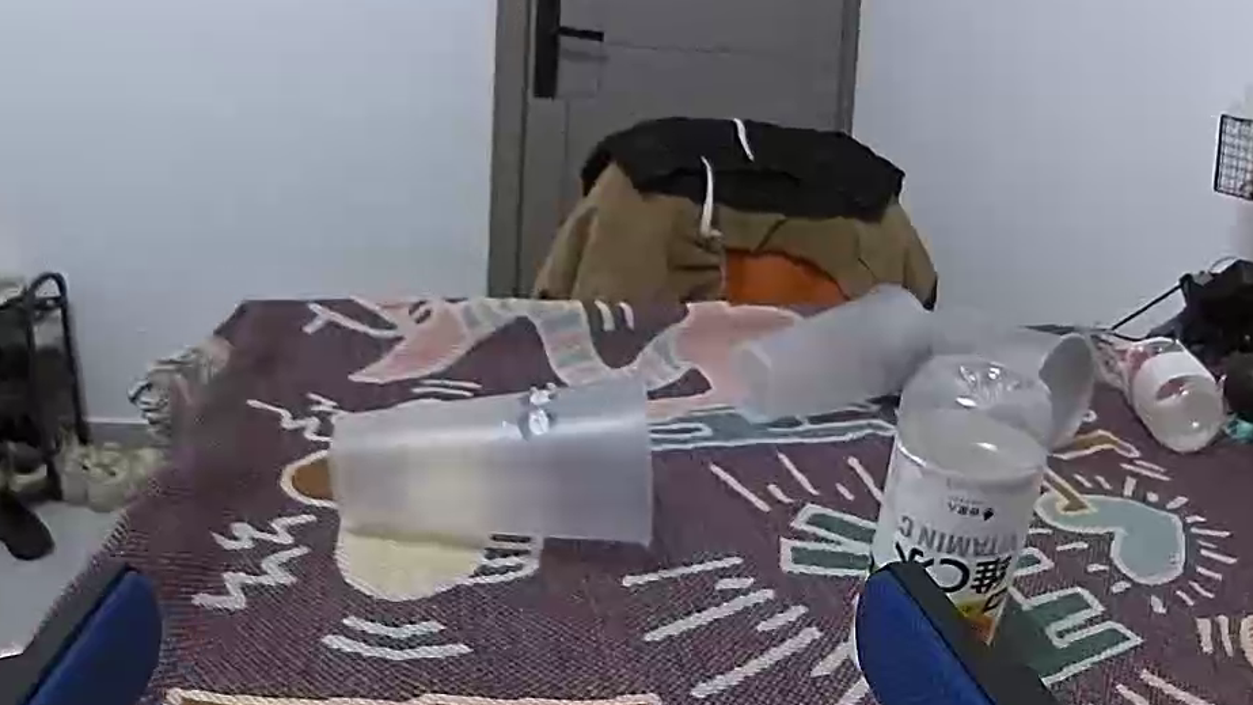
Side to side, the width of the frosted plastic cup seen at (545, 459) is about 6.6 cm.
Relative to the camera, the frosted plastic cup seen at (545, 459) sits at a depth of 38.0 cm.
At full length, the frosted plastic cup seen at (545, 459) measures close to 15.3 cm.
